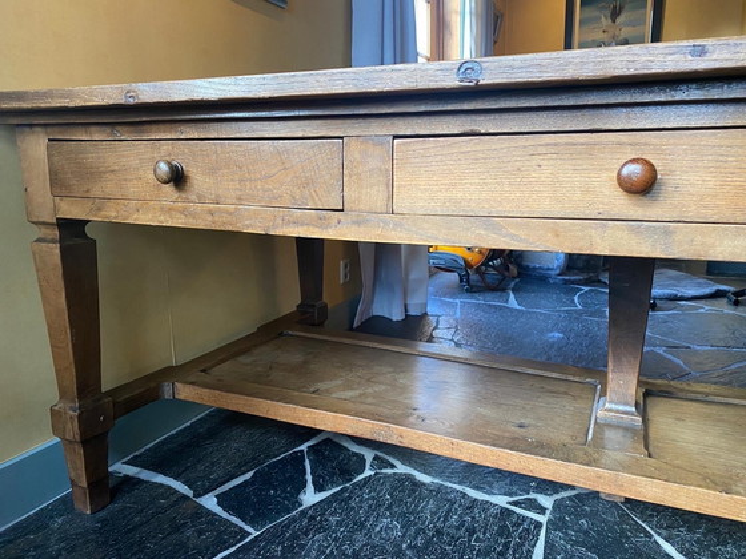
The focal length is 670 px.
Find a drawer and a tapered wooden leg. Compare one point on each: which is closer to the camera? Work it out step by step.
Drawer: pixel (574, 175), depth ≈ 90.3 cm
Tapered wooden leg: pixel (75, 357), depth ≈ 132.6 cm
Comparison: 90.3 < 132.6
Closer: drawer
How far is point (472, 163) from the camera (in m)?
0.948
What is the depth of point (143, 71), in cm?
154.1
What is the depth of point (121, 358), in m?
1.596
